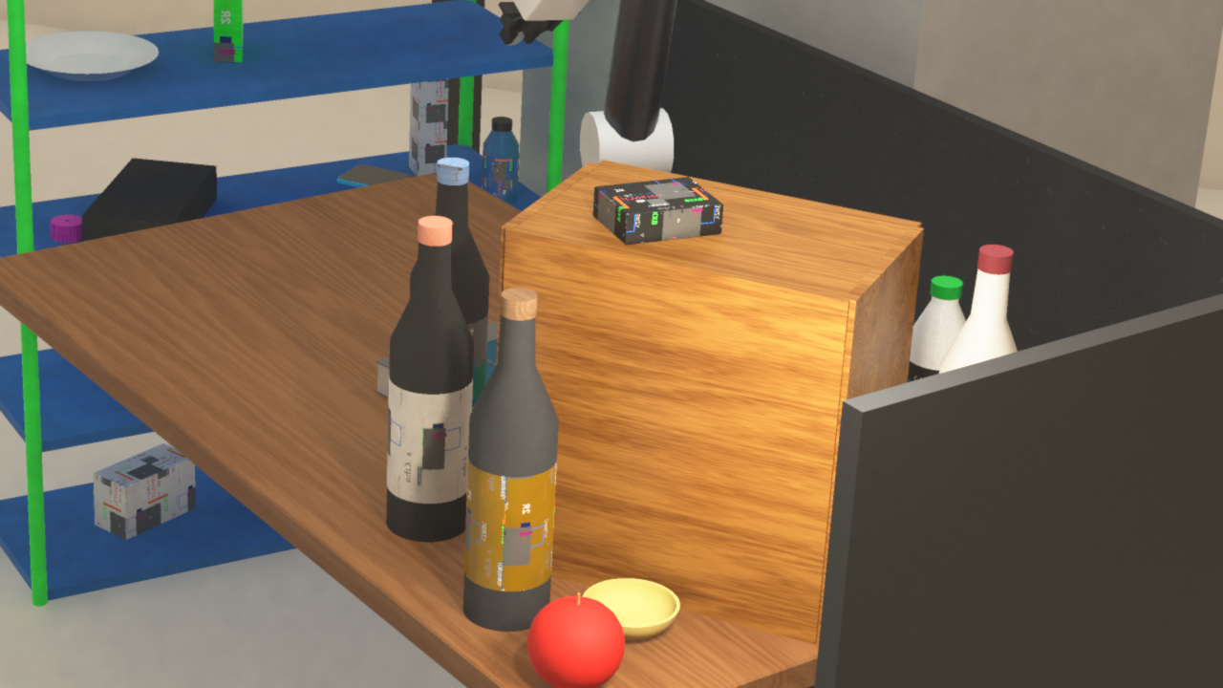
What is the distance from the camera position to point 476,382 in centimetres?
252.6

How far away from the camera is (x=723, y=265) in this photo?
220.0 cm

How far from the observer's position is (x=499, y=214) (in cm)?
317.4

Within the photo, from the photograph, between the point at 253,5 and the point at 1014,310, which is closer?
the point at 1014,310

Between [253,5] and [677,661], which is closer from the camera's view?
[677,661]

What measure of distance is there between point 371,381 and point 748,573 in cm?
59.8

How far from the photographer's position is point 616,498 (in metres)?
2.302

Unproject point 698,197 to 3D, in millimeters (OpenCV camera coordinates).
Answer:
(76, -127, 2264)

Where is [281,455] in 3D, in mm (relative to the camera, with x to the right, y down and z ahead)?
(-322, 109, 2552)

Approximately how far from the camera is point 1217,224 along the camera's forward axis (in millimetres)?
2741

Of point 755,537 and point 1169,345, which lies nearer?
point 1169,345

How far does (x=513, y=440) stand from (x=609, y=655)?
19.6cm

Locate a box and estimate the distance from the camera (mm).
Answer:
(657,210), 2230 mm

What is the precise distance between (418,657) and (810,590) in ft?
4.483

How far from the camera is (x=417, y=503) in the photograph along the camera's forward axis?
239.1 cm

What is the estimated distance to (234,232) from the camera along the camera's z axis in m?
3.075

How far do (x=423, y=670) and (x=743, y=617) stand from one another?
1282 mm

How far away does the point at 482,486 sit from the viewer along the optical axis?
2218 millimetres

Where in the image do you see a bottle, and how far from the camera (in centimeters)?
(429, 399), 234.7 centimeters
